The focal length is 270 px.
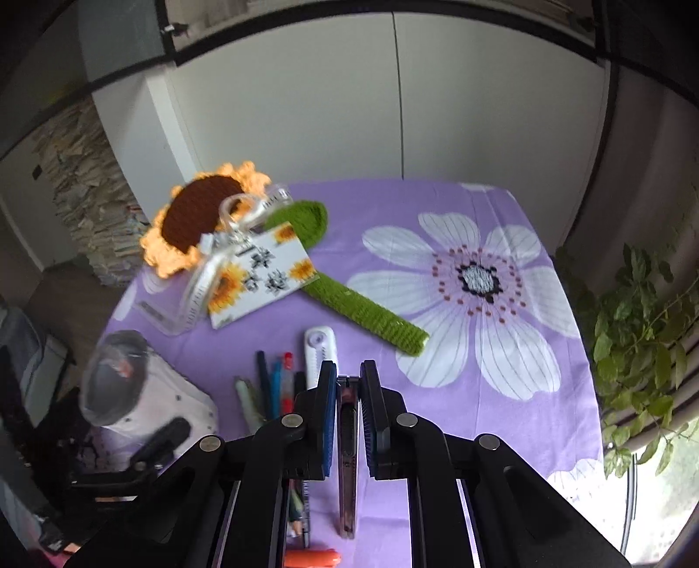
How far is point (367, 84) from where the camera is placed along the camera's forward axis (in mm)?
416

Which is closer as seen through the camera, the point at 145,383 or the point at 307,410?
the point at 307,410

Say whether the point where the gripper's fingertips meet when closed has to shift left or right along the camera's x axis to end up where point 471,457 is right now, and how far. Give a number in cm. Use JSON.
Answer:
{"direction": "right", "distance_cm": 3.5}

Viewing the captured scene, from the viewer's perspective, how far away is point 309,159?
1.873ft

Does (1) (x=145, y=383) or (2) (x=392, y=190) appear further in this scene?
(2) (x=392, y=190)

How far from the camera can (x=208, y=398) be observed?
0.616 feet

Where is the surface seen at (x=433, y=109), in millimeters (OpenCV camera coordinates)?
(180, -395, 439)

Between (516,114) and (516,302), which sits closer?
(516,302)

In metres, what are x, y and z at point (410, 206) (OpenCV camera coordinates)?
(0.085, -0.125, 0.341)

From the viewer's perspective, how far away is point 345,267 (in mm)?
280

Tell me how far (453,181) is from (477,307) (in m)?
0.466

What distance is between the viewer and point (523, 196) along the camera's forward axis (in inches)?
21.94

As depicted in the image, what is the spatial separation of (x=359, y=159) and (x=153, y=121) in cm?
52.2

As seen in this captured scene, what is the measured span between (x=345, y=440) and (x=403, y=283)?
0.580ft

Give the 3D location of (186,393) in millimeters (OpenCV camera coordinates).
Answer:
(-112, 66, 155)

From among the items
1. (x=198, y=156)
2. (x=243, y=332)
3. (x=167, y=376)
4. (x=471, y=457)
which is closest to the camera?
(x=471, y=457)

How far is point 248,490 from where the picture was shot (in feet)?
0.167

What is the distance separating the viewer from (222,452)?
0.064m

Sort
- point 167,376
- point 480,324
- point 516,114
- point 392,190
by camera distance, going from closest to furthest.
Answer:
point 167,376 < point 480,324 < point 392,190 < point 516,114

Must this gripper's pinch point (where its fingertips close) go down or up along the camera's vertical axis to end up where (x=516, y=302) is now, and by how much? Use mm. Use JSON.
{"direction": "up", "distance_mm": 33}

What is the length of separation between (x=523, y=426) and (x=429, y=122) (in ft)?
1.859

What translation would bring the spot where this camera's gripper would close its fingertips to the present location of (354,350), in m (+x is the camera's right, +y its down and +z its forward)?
(0.005, 0.006, 0.091)

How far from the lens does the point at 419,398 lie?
0.188m

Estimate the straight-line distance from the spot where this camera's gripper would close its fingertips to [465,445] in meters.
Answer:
0.071

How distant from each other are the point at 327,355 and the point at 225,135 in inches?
23.98

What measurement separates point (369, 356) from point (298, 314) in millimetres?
80

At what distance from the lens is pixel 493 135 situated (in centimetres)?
45.4
